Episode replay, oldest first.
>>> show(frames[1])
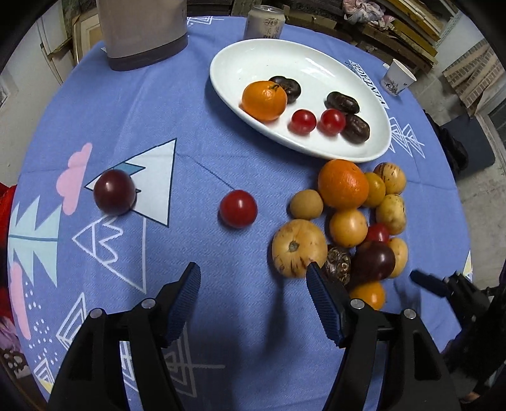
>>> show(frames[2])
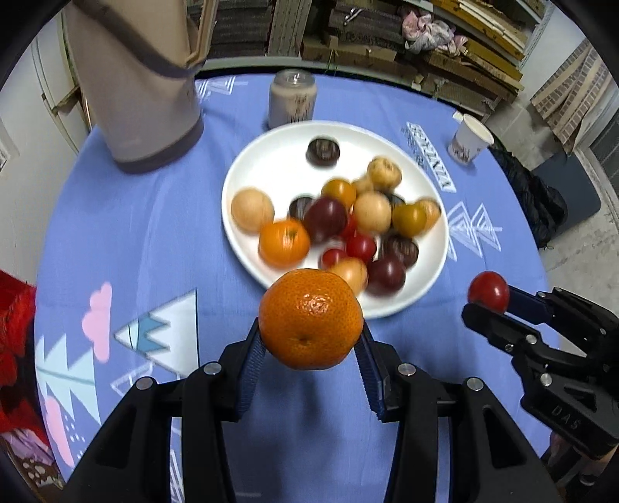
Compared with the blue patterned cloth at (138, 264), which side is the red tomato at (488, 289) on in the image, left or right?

right

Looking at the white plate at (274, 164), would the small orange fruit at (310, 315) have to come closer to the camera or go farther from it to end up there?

farther

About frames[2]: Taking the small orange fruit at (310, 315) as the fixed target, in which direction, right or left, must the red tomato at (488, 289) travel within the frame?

left

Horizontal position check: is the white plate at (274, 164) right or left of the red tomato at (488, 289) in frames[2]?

left

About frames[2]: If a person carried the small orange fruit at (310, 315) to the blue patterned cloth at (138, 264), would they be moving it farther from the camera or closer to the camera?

farther

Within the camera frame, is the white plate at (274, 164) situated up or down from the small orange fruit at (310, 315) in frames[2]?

up

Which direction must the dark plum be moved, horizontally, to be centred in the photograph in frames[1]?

right

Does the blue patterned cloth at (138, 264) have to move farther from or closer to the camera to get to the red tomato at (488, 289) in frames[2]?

closer

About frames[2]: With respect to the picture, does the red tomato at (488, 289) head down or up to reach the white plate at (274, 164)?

up

